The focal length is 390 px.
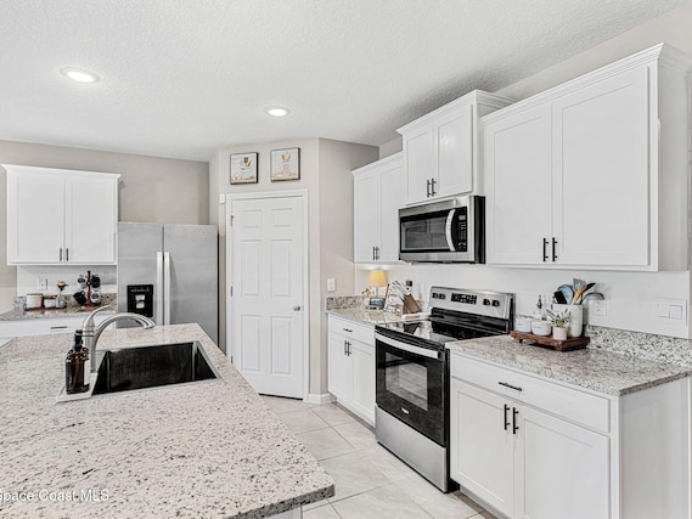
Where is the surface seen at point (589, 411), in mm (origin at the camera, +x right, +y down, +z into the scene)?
(987, 618, 1630)

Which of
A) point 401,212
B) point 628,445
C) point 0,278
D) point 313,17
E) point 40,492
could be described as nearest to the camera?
point 40,492

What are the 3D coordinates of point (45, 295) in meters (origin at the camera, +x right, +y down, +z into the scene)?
(-3.04, 0.37, 3.87)

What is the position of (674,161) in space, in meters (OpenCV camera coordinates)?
(1.47, -0.44, 1.81)

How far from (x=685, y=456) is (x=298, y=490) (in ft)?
6.48

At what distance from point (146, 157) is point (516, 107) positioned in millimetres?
3937

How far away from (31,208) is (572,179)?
445cm

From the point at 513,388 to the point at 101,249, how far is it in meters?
3.93

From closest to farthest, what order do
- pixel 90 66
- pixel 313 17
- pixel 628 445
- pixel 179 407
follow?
pixel 179 407
pixel 628 445
pixel 313 17
pixel 90 66

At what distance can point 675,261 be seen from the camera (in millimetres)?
1810

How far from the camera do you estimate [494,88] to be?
9.19 ft

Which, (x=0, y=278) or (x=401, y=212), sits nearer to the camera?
(x=401, y=212)

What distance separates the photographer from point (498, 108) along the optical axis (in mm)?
2601

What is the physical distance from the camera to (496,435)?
2.03m

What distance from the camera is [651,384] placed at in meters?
1.67

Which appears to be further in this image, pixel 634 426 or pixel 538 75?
pixel 538 75

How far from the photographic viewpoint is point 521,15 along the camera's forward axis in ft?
6.51

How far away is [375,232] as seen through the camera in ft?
12.1

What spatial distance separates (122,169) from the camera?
170 inches

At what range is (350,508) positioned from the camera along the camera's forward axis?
223 centimetres

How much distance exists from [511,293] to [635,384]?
113 cm

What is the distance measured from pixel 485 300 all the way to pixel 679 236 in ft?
3.94

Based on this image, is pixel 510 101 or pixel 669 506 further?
pixel 510 101
